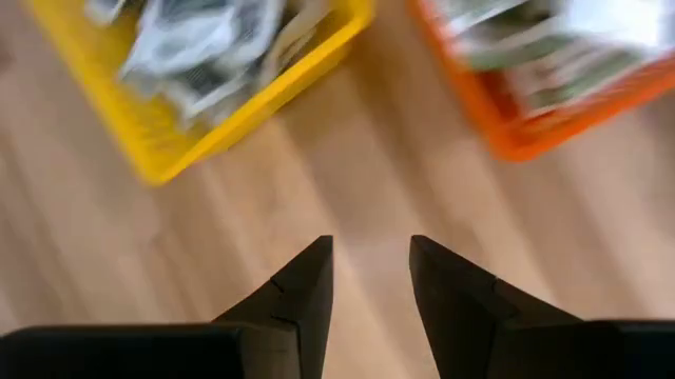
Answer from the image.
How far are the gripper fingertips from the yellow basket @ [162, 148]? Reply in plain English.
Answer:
It's 10.8 cm.
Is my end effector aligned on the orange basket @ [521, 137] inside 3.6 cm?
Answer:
no
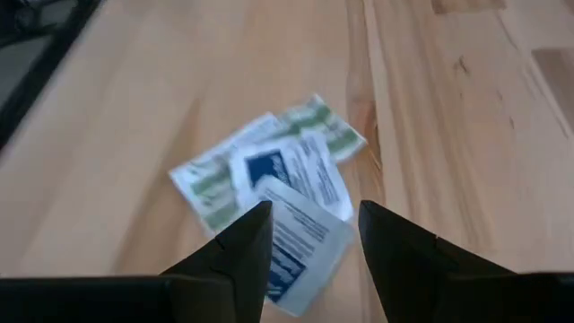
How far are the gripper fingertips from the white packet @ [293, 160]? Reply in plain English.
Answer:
It's 3.8 cm.
